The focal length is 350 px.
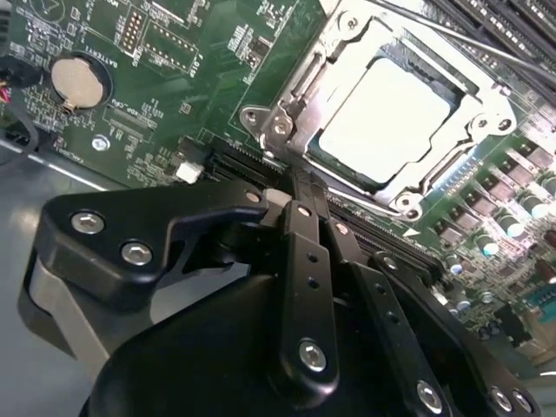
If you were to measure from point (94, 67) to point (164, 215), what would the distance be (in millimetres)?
86

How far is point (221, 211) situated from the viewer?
0.321 feet

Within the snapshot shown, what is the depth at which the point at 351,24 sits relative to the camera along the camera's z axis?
12.2cm

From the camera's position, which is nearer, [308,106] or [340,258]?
[340,258]

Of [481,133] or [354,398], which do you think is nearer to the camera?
[354,398]

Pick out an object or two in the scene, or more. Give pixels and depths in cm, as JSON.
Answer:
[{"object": "silvery cpu cover", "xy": [345, 50], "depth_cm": 12.6}, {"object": "thin metal lever rod", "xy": [478, 43], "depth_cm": 12.9}, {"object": "coin battery", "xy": [78, 81], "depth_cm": 13.5}]

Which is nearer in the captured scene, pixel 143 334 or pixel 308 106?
pixel 143 334

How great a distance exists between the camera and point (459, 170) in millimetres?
160

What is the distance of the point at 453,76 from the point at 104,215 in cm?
13.3

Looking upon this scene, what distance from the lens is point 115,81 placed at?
0.141 metres

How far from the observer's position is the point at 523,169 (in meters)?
0.153

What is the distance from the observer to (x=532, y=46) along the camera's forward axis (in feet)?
0.423

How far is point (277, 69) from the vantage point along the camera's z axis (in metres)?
0.137

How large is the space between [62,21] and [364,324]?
0.489 ft

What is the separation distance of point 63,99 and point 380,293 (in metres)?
0.141

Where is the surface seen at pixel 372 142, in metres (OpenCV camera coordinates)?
(0.040, -0.027, 0.145)

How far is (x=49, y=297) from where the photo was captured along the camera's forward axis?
0.232 ft

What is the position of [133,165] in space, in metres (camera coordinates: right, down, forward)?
(-0.067, -0.019, 0.162)
